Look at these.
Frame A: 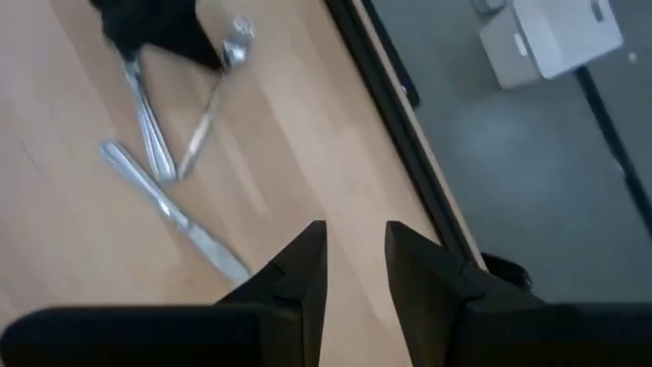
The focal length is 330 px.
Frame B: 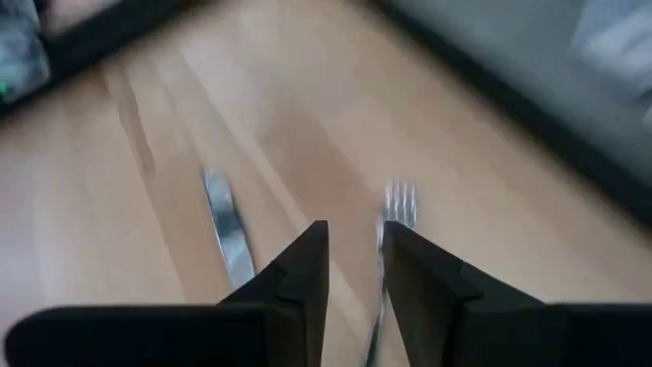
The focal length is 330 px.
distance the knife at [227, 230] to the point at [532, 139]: 21.1 centimeters
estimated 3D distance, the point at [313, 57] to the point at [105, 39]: 23.0 centimeters
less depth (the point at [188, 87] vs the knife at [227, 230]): the knife at [227, 230]
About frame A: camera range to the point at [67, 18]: 30.4 centimeters
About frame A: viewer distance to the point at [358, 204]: 34.8 centimeters
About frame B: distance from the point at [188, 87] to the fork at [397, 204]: 21.9 centimeters
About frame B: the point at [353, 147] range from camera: 23.8 centimeters
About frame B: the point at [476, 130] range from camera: 22.4 centimeters
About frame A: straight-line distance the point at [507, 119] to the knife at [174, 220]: 142.1 centimeters
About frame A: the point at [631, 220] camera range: 146.2 centimeters
